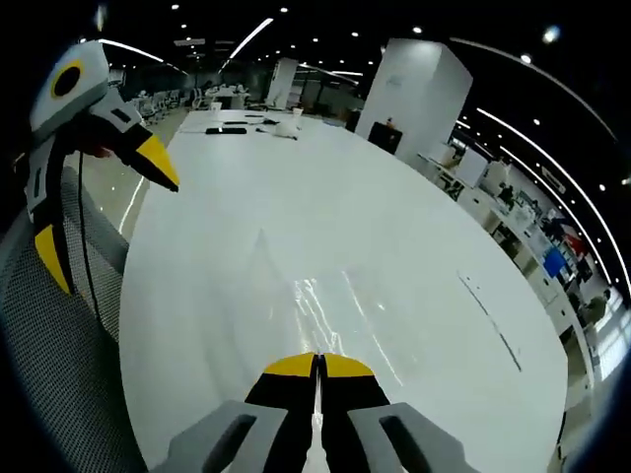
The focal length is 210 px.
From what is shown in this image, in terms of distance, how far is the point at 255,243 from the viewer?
283 millimetres

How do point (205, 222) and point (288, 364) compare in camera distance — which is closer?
point (288, 364)

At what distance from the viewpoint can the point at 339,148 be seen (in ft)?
2.757

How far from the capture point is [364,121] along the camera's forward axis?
2.436m

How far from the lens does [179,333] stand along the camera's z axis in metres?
0.163

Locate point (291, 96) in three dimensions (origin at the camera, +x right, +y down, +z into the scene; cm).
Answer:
(-67.2, -416.7, 443.4)

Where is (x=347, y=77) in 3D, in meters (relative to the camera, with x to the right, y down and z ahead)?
(0.821, -4.581, 4.022)

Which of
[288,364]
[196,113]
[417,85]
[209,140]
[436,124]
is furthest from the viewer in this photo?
[436,124]

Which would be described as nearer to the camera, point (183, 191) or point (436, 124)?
point (183, 191)

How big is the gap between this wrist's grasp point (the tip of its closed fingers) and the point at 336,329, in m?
0.102

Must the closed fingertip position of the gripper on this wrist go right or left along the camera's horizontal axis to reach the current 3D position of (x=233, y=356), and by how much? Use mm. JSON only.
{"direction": "left", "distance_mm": 90}

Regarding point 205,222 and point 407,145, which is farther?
point 407,145

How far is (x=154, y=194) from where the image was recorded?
0.293 m

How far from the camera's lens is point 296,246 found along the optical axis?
30.2 cm

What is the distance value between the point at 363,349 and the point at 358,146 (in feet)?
3.476

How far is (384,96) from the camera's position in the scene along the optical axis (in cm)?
205.2

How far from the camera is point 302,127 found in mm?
1009

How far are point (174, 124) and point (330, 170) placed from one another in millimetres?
4311

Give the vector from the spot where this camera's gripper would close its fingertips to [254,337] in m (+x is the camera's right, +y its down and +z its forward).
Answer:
(-0.073, 0.031, 0.062)

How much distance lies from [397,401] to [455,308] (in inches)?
8.60

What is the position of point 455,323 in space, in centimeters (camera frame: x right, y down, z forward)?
(23.4, 12.2, 27.7)

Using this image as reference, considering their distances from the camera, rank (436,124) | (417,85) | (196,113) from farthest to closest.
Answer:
(436,124) > (417,85) > (196,113)

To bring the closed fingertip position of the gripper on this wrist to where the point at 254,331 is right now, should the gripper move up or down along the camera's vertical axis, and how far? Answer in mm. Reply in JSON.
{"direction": "down", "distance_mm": 26}

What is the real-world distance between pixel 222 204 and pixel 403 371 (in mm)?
367

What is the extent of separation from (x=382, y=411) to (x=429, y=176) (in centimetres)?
289.2

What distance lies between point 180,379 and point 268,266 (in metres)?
0.173

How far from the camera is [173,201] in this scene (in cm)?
29.6
